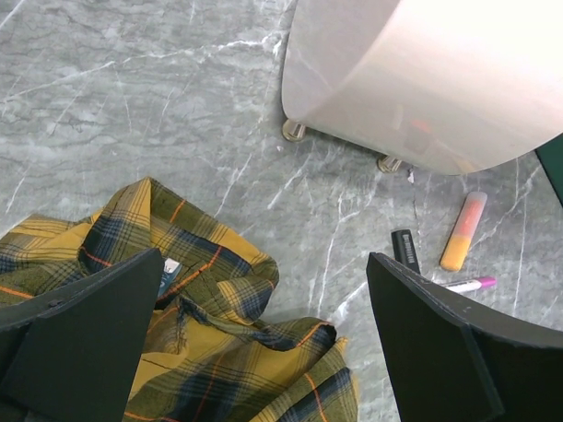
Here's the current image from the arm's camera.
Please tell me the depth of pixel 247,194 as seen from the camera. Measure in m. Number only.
0.356

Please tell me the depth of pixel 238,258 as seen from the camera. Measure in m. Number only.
0.308

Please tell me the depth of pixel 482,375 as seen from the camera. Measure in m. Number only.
0.066

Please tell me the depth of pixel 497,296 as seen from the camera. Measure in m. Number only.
0.470

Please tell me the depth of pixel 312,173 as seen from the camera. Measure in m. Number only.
0.391

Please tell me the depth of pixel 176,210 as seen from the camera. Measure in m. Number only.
0.310

